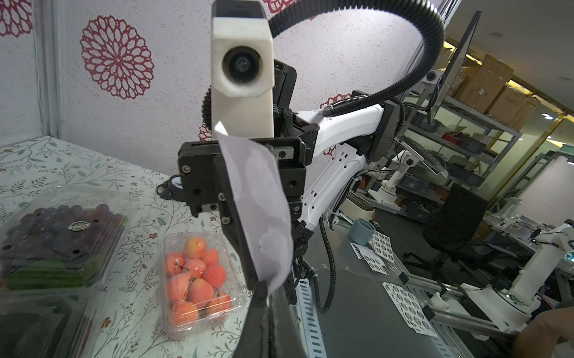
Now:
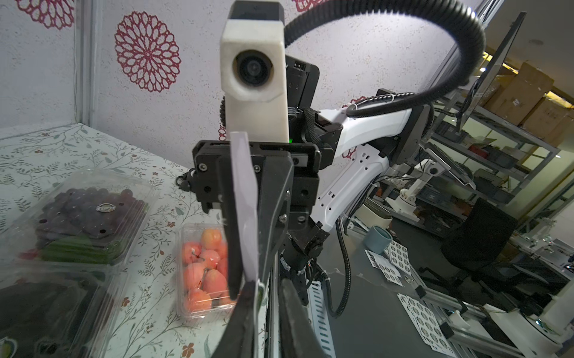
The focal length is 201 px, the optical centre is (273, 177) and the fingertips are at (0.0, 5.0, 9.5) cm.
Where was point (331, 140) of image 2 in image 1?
[309, 140]
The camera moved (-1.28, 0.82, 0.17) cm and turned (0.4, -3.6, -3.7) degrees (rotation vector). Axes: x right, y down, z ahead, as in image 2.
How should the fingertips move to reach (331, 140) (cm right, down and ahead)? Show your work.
Match in image 1: (309, 140)
Lens distortion: small
With the camera's turn undone = (309, 140) rotated by (-0.4, 3.6, 3.7) degrees = (324, 144)
Shift in x = 324 - 331 = -7 px, too small to triangulate
Depth ~ 25.8 cm
Right of the camera ~ 7.6 cm
Down from the camera ~ -4.4 cm
Offset = (right, down, depth) - fingertips = (7.6, -4.4, 25.8) - (0.0, 5.0, 9.5) = (7.6, -9.4, 16.3) cm
Is that point where the fingertips would close? no
